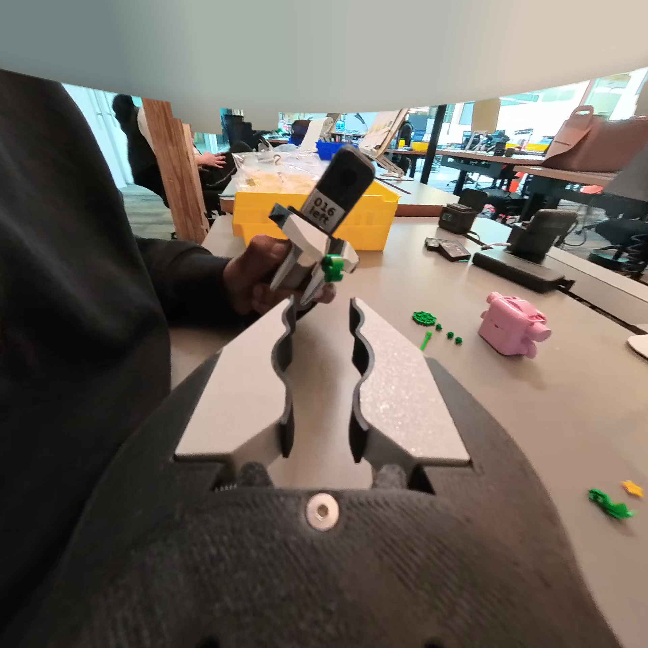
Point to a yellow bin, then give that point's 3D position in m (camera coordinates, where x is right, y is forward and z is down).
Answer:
(365, 224), at (0.075, 0.494, -0.181)

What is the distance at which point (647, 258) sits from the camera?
4.450ft

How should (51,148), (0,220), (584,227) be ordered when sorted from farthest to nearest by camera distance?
(584,227) → (51,148) → (0,220)

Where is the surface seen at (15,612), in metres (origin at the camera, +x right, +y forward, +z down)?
(-0.131, 0.116, 0.123)

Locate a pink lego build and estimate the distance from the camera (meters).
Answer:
[512, 329], 0.281 meters

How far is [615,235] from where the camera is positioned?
161.9 cm

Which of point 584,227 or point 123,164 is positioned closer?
point 584,227

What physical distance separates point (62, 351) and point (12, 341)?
27mm

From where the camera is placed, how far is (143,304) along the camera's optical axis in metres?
0.240

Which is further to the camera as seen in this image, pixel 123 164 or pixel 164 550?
pixel 123 164

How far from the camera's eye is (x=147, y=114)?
1441mm

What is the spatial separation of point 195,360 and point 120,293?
86 mm

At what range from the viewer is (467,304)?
0.382m

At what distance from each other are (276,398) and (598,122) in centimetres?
252.4

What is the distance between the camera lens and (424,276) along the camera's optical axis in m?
0.450

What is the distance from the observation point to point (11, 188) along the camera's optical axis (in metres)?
0.154

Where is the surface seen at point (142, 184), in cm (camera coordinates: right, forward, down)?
(-122.5, 183.9, -94.2)

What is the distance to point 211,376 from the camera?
0.084 meters

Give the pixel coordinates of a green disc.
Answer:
(424, 317)

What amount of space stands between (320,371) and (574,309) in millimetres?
386
